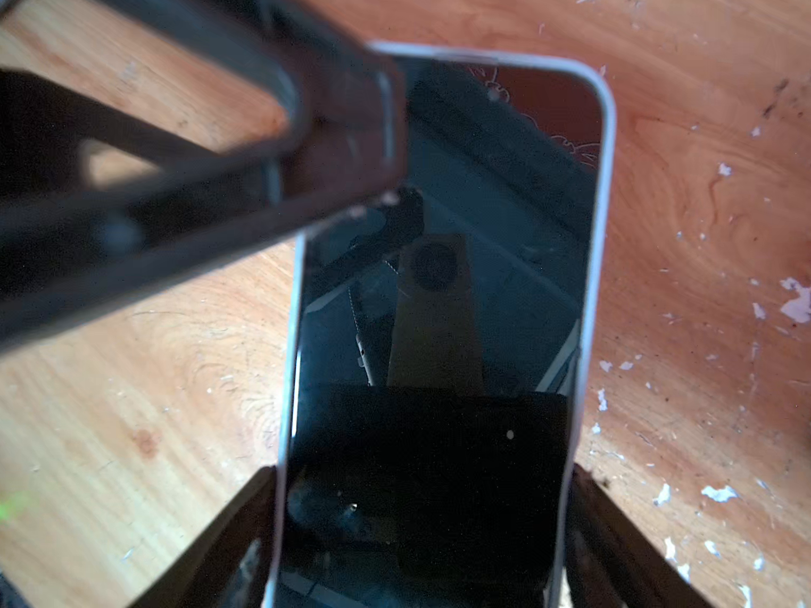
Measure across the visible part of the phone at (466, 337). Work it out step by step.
Actual size ~ 7.5 cm
Edge pixels: (290, 319), (589, 351)
Size in the image = sqrt((589 - 290)**2 + (351 - 319)**2) = 301 px
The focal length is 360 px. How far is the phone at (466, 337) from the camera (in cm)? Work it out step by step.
Distance = focal length * actual size / size in the image = 360 * 7.5 / 301 = 9.0 cm
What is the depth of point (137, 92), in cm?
20.6
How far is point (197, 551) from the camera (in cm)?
6.5
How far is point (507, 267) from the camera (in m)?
0.089
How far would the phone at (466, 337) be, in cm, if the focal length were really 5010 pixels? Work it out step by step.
Distance = focal length * actual size / size in the image = 5010 * 7.5 / 301 = 124.8 cm
